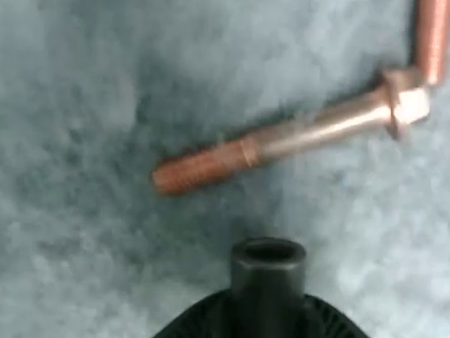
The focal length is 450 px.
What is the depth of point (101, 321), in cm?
12.8
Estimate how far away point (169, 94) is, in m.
0.121
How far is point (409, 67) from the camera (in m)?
0.119
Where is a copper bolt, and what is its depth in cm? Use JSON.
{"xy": [397, 102], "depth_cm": 11.4}
